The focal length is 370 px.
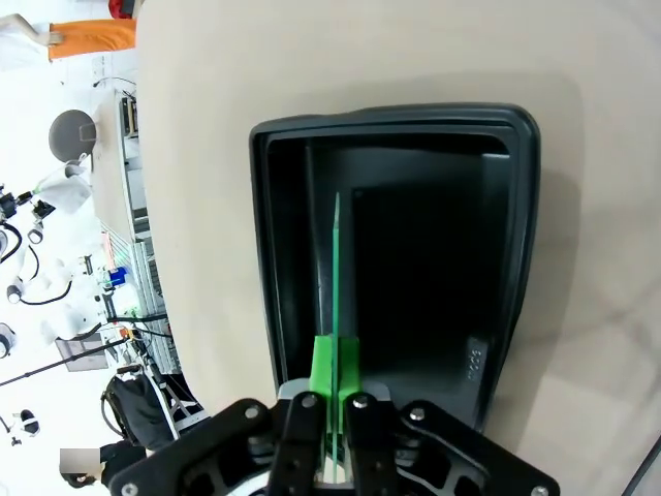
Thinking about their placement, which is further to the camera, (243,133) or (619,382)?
(243,133)

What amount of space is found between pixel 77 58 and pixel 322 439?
3.236 metres

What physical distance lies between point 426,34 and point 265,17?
0.392 ft

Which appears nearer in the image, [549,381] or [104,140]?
[549,381]

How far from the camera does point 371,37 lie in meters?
0.147

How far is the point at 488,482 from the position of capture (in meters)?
0.071

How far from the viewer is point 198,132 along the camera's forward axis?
11.53 inches

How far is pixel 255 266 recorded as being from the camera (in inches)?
10.68

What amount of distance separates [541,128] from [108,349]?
278.1cm

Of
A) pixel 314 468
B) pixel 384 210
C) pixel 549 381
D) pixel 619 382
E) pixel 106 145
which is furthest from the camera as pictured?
pixel 106 145

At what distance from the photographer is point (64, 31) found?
1323mm

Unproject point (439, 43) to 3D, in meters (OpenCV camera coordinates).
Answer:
(0.043, -0.084, 0.125)

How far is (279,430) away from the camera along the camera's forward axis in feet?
0.324

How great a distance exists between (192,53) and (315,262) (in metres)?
0.224

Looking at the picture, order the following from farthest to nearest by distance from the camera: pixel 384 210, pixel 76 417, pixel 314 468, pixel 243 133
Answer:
1. pixel 76 417
2. pixel 243 133
3. pixel 384 210
4. pixel 314 468

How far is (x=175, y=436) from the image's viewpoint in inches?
59.73

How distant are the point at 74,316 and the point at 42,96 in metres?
1.999

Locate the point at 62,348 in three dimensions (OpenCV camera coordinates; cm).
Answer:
(-175.8, 59.9, 193.1)

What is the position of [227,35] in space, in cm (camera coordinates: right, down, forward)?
(-7.5, -16.2, 22.9)

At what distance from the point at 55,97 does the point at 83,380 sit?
216.1 cm

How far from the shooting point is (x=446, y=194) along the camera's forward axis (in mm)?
140

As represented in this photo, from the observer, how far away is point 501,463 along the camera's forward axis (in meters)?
0.075

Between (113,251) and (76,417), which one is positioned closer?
(113,251)
